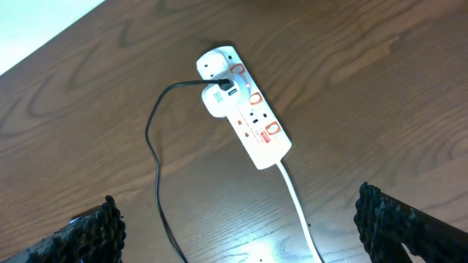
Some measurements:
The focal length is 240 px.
**How far back from the lens is the white adapter at (235,101), in centimeters? A rough figure will do.**
Looks like 34 cm.

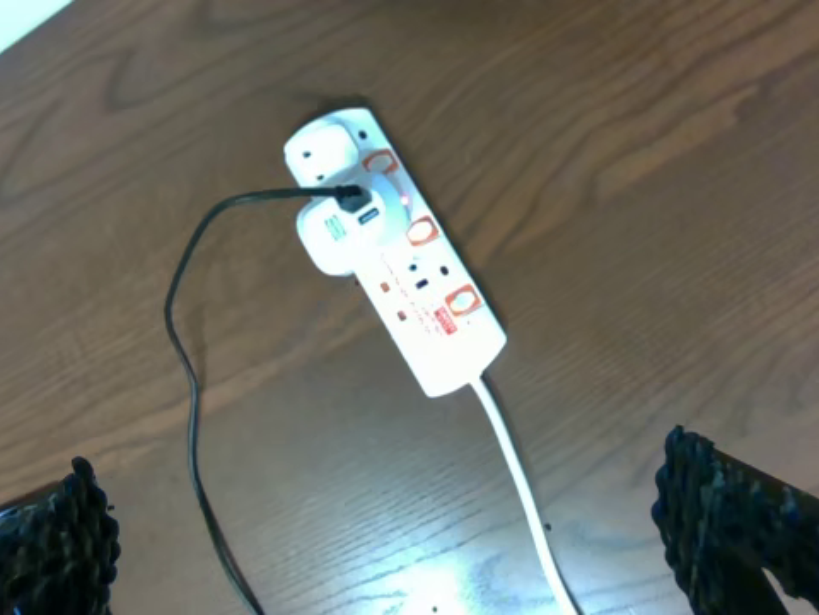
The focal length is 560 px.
**How far back from the lens is the white adapter at (381,241), in centimeters? A rough figure will do.**
Looks like 35 cm.

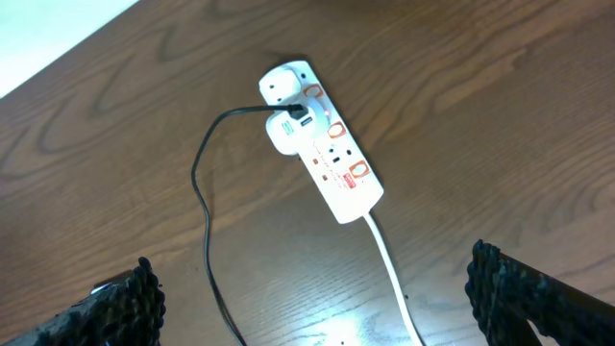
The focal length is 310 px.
**How far back from the lens is the white adapter at (312,135), in centimeters? A rough figure will do.**
Looks like 35 cm.

